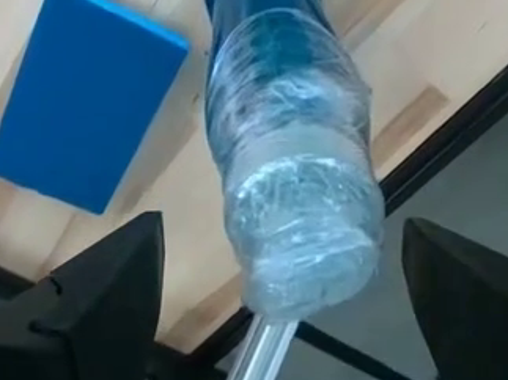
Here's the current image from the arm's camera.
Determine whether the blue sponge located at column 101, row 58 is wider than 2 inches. yes
